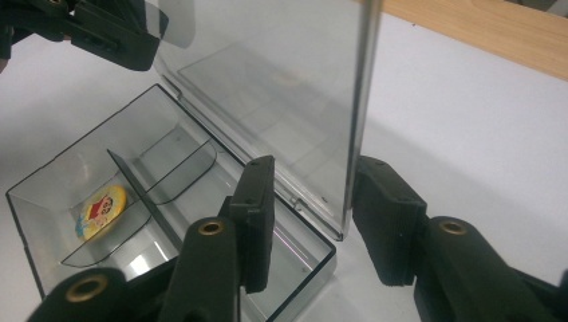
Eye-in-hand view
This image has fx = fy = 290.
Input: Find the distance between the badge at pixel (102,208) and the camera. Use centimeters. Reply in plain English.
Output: Seen from the camera, the badge at pixel (102,208) lies at a depth of 20.9 centimeters.
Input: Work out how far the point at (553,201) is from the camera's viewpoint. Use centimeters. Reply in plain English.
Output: The z-distance from the camera to the point at (553,201) is 17.1 centimeters.
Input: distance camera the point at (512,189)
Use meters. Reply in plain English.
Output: In this image, the depth of the point at (512,189) is roughly 0.179 meters.
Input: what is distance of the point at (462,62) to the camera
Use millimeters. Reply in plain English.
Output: The point at (462,62) appears at a camera distance of 236 millimeters.
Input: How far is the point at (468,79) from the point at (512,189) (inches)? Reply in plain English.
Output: The point at (468,79) and the point at (512,189) sit about 3.7 inches from each other.
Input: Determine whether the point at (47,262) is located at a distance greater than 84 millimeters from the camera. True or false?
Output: true
